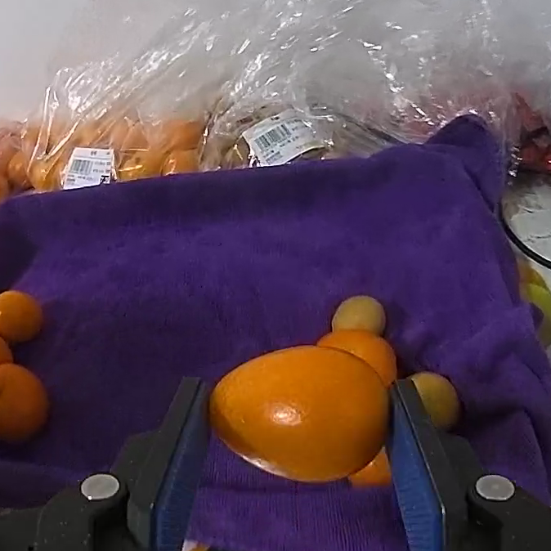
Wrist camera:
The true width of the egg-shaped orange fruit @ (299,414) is 0.040 metres.
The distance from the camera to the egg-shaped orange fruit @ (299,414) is 0.104 metres.
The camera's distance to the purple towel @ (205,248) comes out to 0.314 metres.
